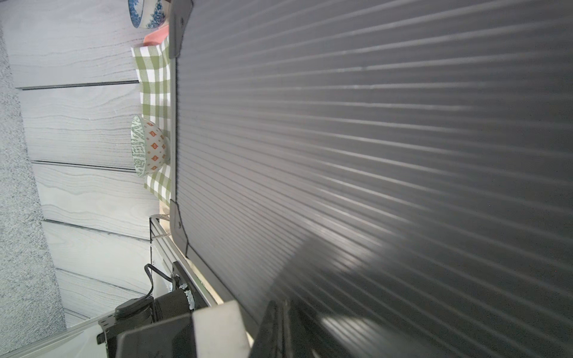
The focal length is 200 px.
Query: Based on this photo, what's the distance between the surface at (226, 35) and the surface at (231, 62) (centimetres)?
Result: 1.3 centimetres
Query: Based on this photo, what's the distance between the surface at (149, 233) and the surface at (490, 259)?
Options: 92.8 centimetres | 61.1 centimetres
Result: 61.1 centimetres
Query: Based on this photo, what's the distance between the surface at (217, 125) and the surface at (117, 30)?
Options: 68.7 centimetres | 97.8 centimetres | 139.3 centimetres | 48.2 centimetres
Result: 48.2 centimetres
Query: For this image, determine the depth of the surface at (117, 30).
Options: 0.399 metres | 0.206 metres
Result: 0.399 metres
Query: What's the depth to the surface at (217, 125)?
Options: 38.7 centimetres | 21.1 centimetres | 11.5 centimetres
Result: 11.5 centimetres
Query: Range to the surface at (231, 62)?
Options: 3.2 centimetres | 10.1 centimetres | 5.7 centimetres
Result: 10.1 centimetres
